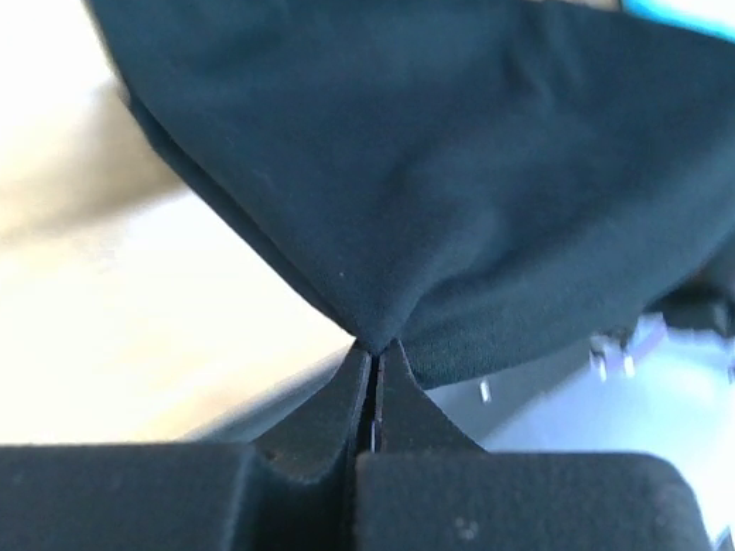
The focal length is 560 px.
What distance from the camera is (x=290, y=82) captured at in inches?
10.77

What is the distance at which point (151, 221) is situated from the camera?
0.279m

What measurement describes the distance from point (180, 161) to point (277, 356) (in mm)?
129

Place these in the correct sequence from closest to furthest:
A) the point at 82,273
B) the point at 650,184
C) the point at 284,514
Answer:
the point at 284,514, the point at 650,184, the point at 82,273

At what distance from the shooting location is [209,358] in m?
0.309

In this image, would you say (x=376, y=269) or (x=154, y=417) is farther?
(x=154, y=417)

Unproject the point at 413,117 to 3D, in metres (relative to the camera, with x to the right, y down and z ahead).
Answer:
(0.023, -0.077, 0.271)

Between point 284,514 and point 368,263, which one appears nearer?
point 284,514

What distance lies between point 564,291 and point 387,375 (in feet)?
0.317

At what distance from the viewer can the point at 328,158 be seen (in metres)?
0.239

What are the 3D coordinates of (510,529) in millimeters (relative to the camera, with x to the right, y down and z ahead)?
(8, 14, 30)

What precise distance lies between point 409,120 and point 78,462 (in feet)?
0.828

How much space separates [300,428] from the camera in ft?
0.283

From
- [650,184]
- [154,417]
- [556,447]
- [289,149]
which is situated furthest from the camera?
[556,447]

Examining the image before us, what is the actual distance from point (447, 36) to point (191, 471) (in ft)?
1.075

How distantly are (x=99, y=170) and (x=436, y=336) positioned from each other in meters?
0.190

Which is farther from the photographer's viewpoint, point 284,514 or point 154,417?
point 154,417

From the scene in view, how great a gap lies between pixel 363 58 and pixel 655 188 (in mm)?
163

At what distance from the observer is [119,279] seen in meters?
0.276

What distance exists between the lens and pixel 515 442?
473 millimetres

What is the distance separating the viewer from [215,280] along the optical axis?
303 mm

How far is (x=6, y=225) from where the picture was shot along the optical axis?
9.73 inches

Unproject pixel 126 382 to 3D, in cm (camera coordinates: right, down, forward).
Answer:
(-12.3, 5.4, 28.8)
